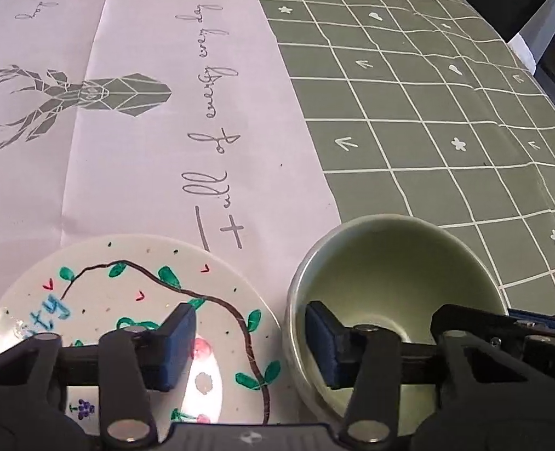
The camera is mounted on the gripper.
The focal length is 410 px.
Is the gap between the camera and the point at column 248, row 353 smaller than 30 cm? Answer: Yes
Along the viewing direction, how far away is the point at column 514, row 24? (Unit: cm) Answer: Looks like 42.9 cm.
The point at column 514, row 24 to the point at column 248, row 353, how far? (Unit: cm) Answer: About 52.5 cm.
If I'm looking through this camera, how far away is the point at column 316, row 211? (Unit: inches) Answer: 9.3 in.
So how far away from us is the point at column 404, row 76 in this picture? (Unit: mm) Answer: That's 334 mm.
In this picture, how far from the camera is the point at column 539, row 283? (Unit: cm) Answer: It's about 23.6 cm away.
